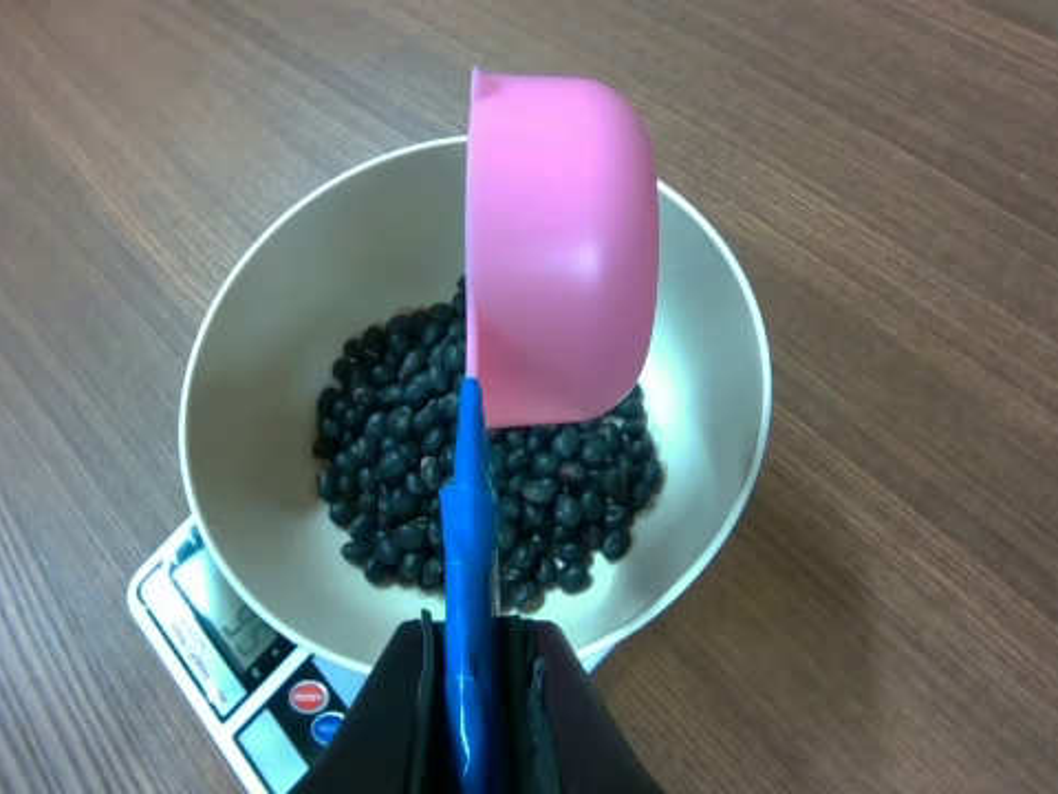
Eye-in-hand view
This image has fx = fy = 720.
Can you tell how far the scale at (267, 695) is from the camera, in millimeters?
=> 259 millimeters.
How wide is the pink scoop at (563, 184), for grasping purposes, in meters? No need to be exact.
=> 0.03 meters.
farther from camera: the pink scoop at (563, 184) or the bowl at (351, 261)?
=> The bowl.
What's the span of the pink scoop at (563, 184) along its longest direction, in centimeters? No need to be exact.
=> 7 centimeters.
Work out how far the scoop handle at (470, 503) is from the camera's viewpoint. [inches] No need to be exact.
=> 3 inches.
